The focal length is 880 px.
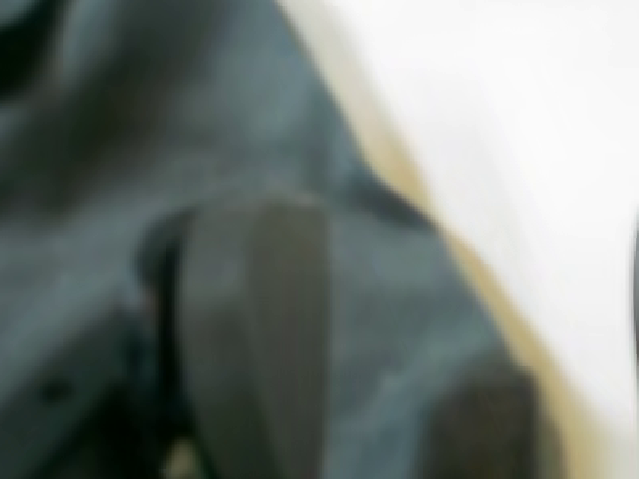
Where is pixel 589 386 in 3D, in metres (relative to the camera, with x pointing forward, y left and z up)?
(0.141, -0.045, -0.025)

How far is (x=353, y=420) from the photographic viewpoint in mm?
141

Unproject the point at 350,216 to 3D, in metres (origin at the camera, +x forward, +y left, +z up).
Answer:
(0.153, -0.006, 0.004)

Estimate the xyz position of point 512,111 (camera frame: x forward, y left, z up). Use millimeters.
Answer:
(155, -34, 22)

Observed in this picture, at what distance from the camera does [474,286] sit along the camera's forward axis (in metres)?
0.150

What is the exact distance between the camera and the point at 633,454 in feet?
0.448

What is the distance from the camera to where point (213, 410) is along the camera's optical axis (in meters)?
0.085

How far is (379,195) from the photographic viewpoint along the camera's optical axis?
15.4cm

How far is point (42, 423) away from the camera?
81 millimetres

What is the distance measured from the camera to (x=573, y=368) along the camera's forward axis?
142 millimetres

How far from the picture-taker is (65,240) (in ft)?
0.505

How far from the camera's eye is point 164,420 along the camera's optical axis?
3.42 inches
